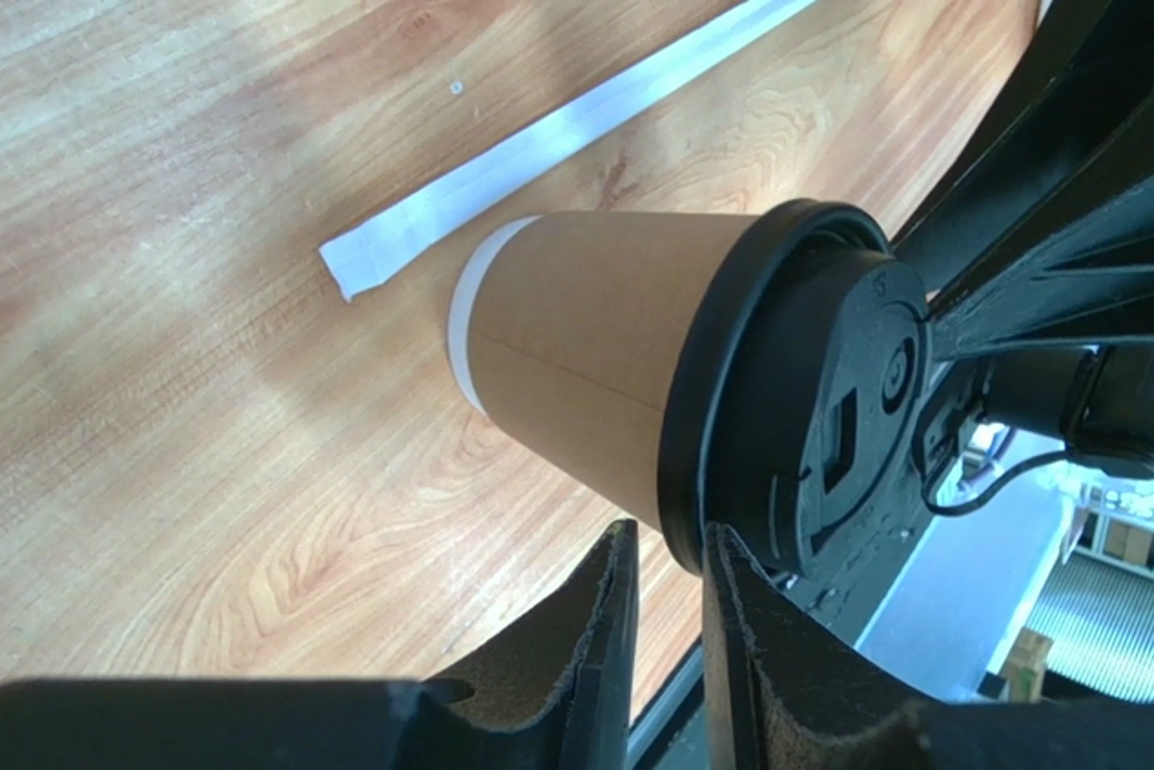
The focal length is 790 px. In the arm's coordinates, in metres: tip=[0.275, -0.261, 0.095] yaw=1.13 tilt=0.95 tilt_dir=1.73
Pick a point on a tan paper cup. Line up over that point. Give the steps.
Tan paper cup: at (580, 291)
Going straight down, the gripper lands at: (402, 422)
Error right in the picture ≈ 0.019 m
Error up in the picture ≈ 0.039 m
Picture right, in the arm's axes = (cos(yaw), sin(yaw)) = (cos(1.13), sin(1.13)) = (0.427, 0.904)
Picture up, in the arm's axes = (-sin(yaw), cos(yaw)) = (-0.904, 0.427)
Move = error right × picture right + error up × picture up = 0.019 × (0.427, 0.904) + 0.039 × (-0.904, 0.427) = (-0.027, 0.034) m
Goal = tip + move = (0.275, -0.261) + (-0.027, 0.034) = (0.248, -0.227) m
Length of the move = √((-0.027)² + 0.034²) = 0.043 m
Already lined up (within 0.02 m)? 0.043 ≥ 0.02, so no
